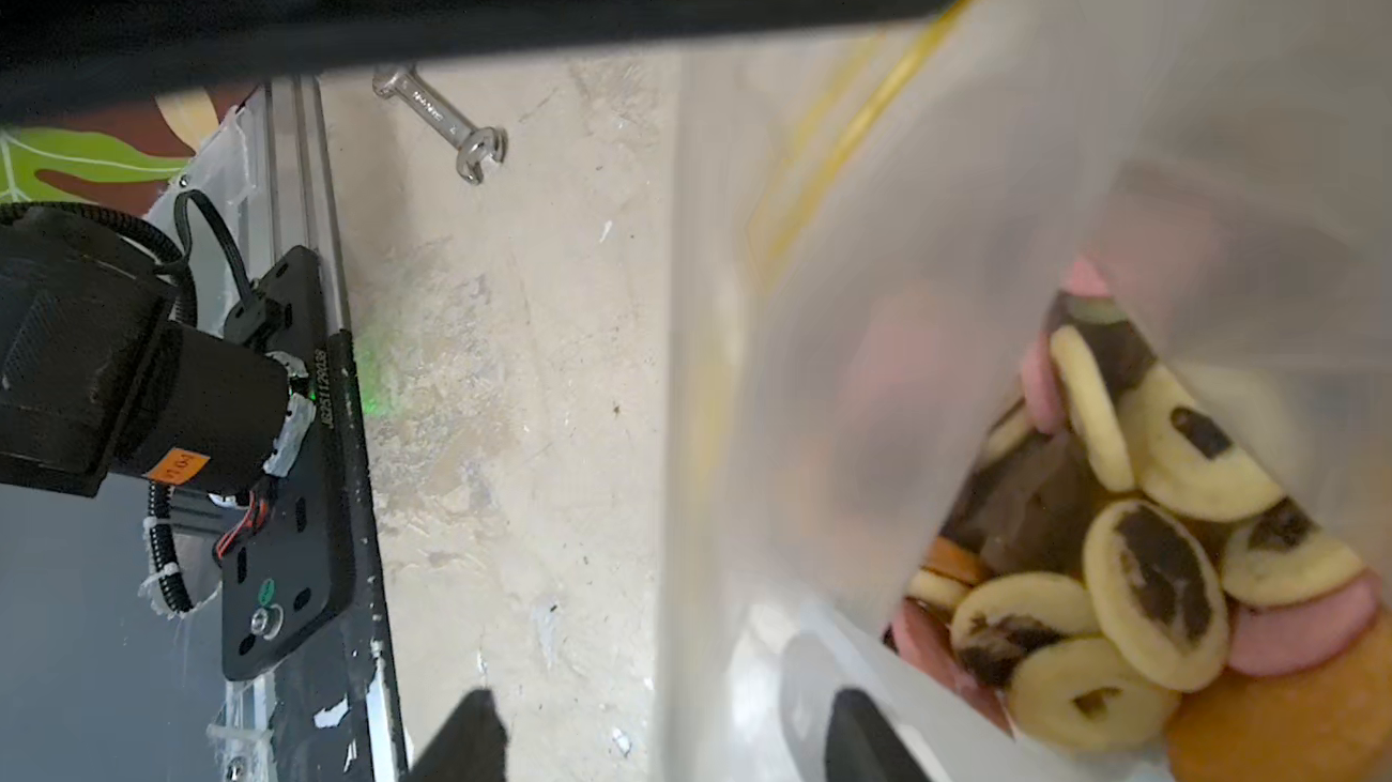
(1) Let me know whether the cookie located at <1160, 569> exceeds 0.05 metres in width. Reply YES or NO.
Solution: NO
